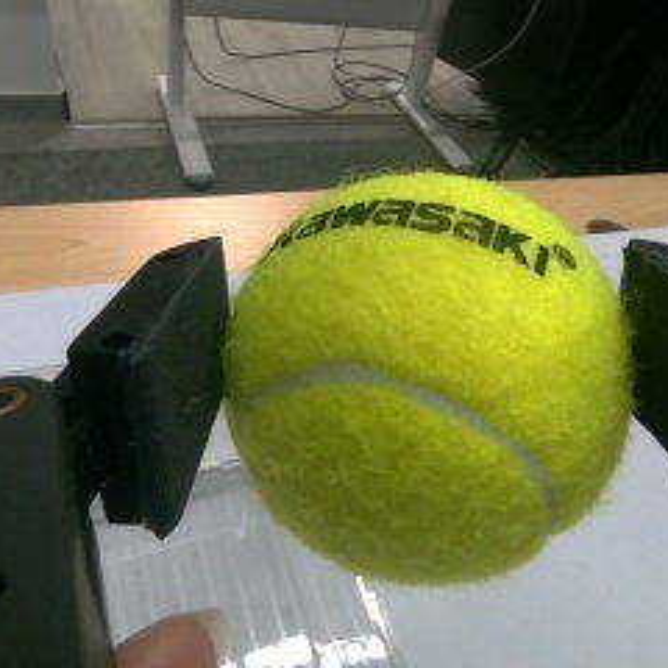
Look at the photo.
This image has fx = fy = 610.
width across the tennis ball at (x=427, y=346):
5.4cm
